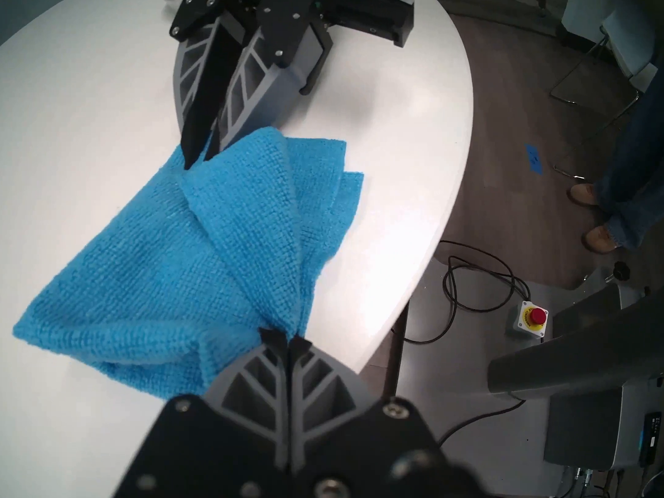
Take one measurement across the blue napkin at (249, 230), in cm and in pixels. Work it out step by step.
Physical size: about 15.1 cm
Edges: (111, 377), (336, 140)
Size in the image = sqrt((336 - 111)^2 + (377 - 140)^2) = 327 px
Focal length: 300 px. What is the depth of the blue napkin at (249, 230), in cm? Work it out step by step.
Distance from the camera = focal length * physical size / size in the image = 300 * 15.1 / 327 = 13.9 cm
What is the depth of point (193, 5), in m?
0.133
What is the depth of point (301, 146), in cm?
15.4
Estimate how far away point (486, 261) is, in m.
0.831
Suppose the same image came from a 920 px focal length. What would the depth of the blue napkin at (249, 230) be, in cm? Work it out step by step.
Distance from the camera = focal length * physical size / size in the image = 920 * 15.1 / 327 = 42.5 cm
